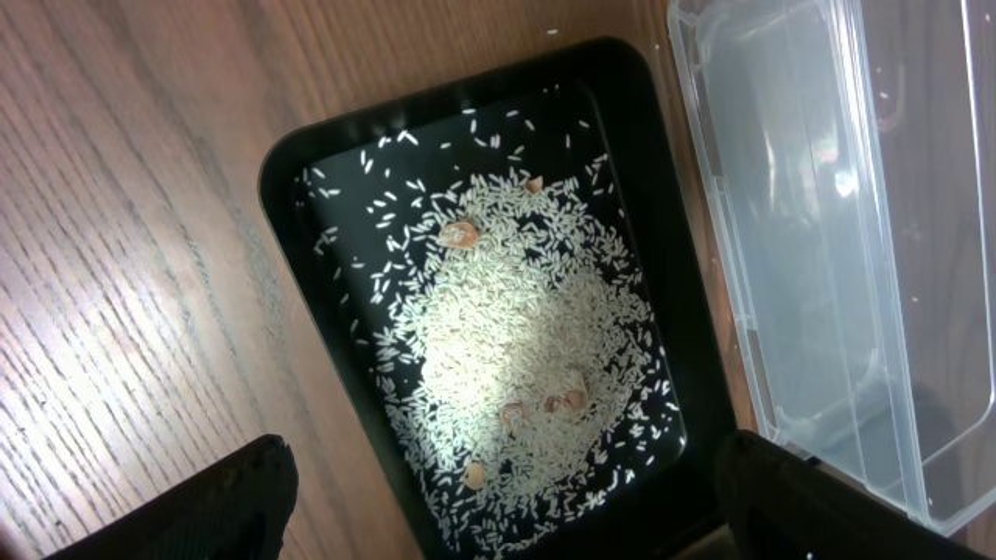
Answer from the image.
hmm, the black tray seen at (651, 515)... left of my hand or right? Right.
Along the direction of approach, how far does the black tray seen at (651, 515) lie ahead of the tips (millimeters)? 153mm.
